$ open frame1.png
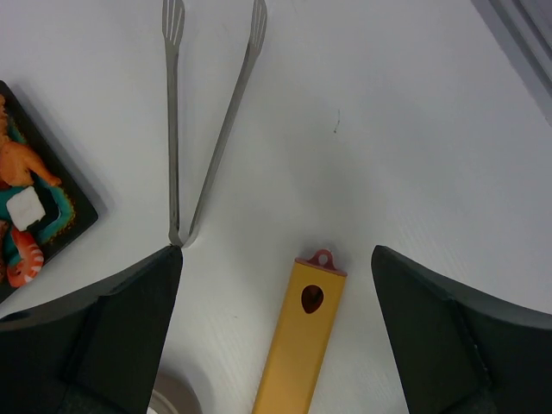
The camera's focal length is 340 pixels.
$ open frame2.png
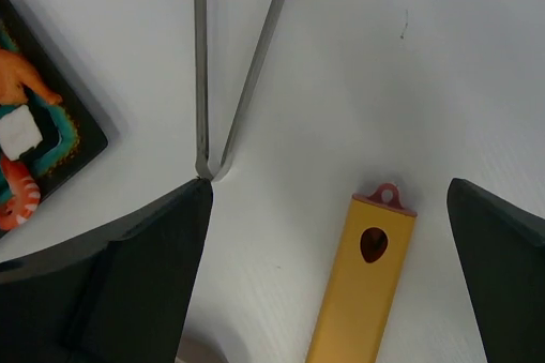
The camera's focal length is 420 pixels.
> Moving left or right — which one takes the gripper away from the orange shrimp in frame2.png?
Right
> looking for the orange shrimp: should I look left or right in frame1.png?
Left
